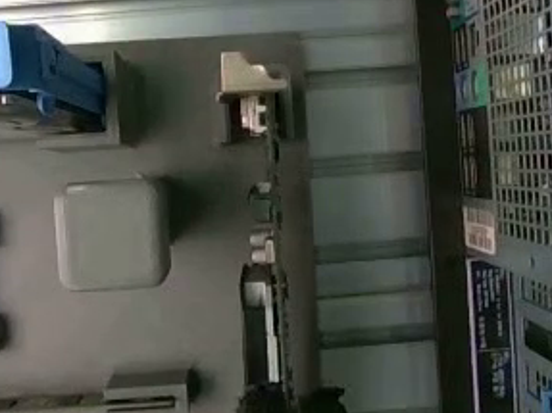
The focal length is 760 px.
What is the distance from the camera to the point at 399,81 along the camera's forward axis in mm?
346

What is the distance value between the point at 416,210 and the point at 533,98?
0.11m

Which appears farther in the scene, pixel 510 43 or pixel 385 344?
pixel 385 344

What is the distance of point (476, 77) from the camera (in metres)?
0.31

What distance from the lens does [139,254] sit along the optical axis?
19.9 cm

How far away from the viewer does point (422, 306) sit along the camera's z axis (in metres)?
0.35

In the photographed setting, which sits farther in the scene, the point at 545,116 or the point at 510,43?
the point at 510,43

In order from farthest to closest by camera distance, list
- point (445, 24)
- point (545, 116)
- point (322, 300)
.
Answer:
point (322, 300), point (445, 24), point (545, 116)

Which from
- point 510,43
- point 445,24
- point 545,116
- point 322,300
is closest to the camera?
point 545,116

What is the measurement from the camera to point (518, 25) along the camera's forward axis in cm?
26.0

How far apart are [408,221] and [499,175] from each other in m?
0.07

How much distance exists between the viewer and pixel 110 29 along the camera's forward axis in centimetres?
34.1

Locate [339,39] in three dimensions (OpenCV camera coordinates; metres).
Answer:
(0.029, -0.076, 0.344)

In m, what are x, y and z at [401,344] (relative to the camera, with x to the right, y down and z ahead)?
(0.058, 0.064, 0.354)

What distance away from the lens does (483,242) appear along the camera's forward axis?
315 mm

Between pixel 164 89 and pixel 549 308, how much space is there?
18.4cm

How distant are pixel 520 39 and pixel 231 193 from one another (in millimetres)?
140

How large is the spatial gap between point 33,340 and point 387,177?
0.18 metres

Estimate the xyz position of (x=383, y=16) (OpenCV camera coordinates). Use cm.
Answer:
(4.9, -8.7, 34.4)

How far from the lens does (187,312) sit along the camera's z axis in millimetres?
341

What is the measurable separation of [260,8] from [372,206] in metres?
0.10

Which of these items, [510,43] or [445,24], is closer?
[510,43]

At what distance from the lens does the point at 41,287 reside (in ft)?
1.11
